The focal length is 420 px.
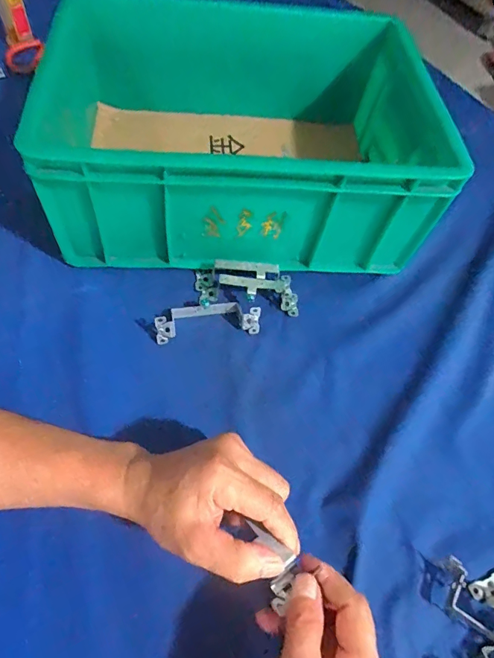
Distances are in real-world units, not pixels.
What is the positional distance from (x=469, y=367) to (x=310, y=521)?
23.6 cm

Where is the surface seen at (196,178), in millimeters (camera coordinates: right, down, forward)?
(-45, -132, 374)

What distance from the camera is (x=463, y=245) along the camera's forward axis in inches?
21.53

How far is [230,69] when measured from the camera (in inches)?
24.10

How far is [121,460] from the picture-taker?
0.311 m

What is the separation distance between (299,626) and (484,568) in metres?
0.183

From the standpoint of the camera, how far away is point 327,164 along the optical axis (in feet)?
1.237

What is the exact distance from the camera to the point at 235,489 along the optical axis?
0.884ft

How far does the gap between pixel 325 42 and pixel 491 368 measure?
0.489 meters

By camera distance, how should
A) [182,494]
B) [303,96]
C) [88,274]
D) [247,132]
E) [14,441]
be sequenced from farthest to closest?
1. [303,96]
2. [247,132]
3. [88,274]
4. [14,441]
5. [182,494]

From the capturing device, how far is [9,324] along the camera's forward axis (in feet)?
1.491

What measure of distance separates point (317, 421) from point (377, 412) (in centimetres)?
5.8

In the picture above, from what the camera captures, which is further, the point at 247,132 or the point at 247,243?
the point at 247,132

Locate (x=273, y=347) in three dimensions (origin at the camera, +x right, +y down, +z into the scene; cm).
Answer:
(2.7, 2.0, 44.4)

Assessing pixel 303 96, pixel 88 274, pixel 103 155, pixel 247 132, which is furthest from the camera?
pixel 303 96

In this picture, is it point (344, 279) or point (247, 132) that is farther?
point (247, 132)

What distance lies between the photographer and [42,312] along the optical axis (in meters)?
0.455

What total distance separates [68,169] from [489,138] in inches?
24.47

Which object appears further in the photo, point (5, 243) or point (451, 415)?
point (5, 243)

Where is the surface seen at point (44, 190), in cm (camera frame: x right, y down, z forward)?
(-18.3, -12.4, 38.0)

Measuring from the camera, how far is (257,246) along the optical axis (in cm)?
47.3

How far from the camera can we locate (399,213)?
0.432 meters

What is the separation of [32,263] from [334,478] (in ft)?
1.265
